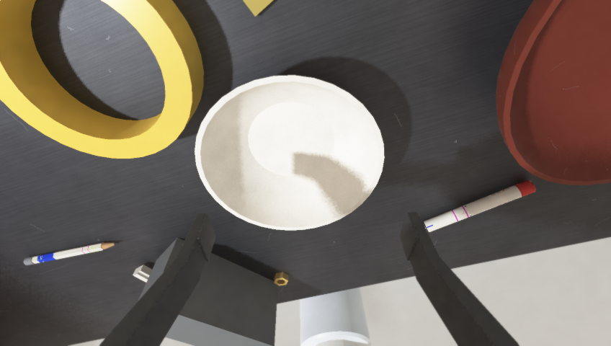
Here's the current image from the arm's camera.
How much is the distance from the spot at pixel (406, 320) to the pen at pixel (480, 205)?
216.0 cm.
Is the camera more than 8.5 cm away from the bowl at pixel (289, 153)? Answer yes or no.
Yes.
Need to know how much deeper the pen at pixel (480, 205) is than the spot at pixel (295, 77).
9.1 cm.
Give me the depth of the block at pixel (223, 304).
24.5 cm.
Camera-to-pencil at pixel (68, 253) range?
25.5 cm.
Say the depth of the nut at pixel (281, 278).
28.5 cm.
